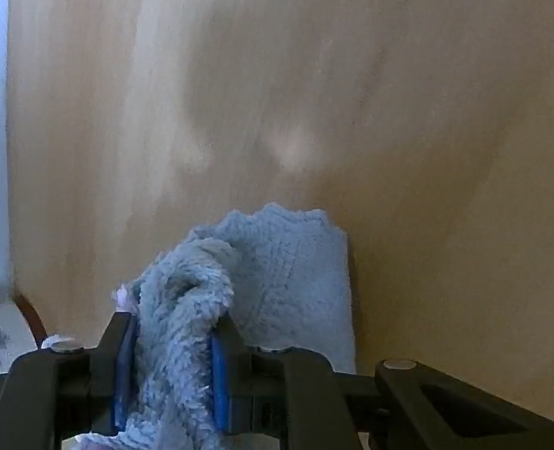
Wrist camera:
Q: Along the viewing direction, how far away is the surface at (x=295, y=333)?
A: Around 5.6 in.
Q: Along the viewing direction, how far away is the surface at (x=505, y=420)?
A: Around 3.0 in.
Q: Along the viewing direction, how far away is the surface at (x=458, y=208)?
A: Around 6.0 in.
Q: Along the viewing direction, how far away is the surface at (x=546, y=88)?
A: Around 4.8 in.
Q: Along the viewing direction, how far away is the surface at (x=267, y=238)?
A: Around 5.8 in.
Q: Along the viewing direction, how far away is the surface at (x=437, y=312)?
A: Around 6.8 in.
